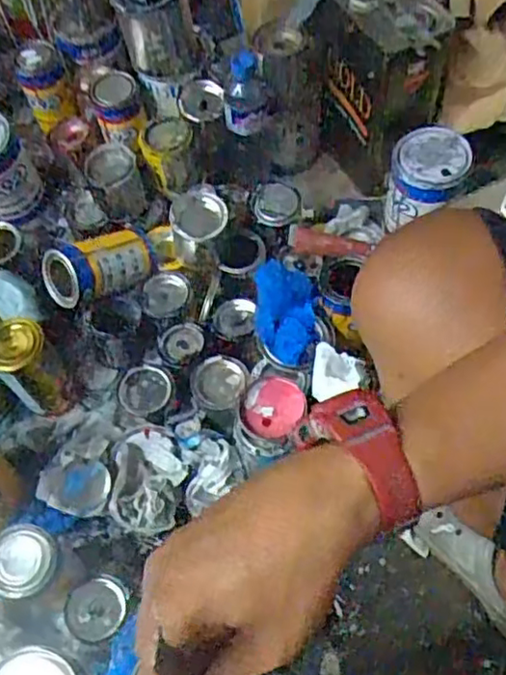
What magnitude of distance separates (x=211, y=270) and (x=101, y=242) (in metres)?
0.148

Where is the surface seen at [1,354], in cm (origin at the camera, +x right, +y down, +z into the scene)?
(-29.6, 2.1, 76.1)

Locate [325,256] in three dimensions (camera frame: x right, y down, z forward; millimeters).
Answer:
(96, -105, 868)

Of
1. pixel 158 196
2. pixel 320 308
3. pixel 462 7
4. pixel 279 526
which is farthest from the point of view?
pixel 462 7

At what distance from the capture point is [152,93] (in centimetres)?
98.6

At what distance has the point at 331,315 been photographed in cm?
82.2

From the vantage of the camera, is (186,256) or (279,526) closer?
(279,526)

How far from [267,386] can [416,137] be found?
39.8 cm

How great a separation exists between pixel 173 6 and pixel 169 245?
0.299 metres

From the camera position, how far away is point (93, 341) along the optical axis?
33.54 inches

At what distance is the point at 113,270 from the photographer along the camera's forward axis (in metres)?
0.823

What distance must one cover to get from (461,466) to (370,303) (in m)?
0.149

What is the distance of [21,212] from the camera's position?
0.982 metres

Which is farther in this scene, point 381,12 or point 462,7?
point 462,7

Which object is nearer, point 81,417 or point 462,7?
point 81,417

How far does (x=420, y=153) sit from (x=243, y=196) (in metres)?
0.247

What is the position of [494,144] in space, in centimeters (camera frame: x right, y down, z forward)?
(34.4, -27.3, 94.4)

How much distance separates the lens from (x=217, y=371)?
81.9 centimetres

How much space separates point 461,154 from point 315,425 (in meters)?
0.648

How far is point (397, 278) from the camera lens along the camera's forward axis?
0.417 metres

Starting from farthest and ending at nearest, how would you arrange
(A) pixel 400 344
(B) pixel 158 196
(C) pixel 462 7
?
(C) pixel 462 7, (B) pixel 158 196, (A) pixel 400 344

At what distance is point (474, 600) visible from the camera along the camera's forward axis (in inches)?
27.90

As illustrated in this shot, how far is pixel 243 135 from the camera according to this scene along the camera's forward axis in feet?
3.050
